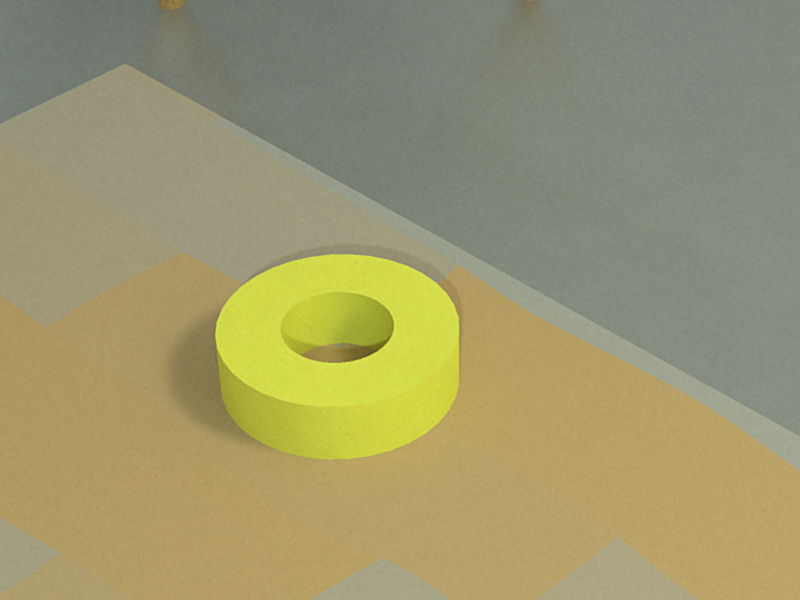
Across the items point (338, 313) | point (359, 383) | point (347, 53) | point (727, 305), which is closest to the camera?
point (359, 383)

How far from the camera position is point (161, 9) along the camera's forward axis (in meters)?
1.971

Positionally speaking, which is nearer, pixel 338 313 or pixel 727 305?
pixel 338 313

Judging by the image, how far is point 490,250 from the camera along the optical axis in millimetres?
1620

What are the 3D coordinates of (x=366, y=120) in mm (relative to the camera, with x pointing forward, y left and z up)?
(1790, 32, 173)

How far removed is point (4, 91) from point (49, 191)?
1274 millimetres

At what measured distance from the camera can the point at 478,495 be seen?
49.6cm

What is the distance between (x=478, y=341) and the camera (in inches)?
21.55

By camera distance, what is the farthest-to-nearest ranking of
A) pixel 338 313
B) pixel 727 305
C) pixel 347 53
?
pixel 347 53
pixel 727 305
pixel 338 313

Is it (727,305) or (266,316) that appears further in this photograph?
(727,305)

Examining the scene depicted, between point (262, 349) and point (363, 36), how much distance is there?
143.0 centimetres

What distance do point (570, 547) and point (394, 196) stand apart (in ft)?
4.000

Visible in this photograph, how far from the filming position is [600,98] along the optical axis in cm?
181.4

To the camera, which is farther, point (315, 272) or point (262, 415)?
point (315, 272)

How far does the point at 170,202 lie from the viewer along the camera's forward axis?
60.7cm

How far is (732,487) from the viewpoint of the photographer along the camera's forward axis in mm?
497

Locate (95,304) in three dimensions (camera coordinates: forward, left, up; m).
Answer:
(0.565, 0.092, -0.001)

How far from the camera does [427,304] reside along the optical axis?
0.531m

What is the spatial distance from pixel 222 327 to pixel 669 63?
139.9 cm

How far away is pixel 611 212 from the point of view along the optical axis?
5.453 feet

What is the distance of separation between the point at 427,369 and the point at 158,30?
1481mm

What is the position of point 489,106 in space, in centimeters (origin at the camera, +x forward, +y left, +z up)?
(180.6, -8.7, 18.8)

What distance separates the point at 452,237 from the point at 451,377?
1.121m
